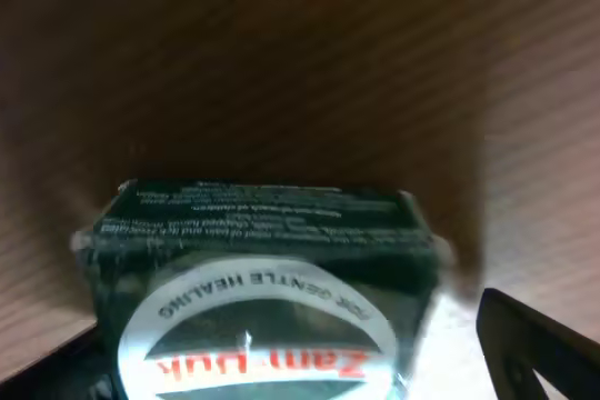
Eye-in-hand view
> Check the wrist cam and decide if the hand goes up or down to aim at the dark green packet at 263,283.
up
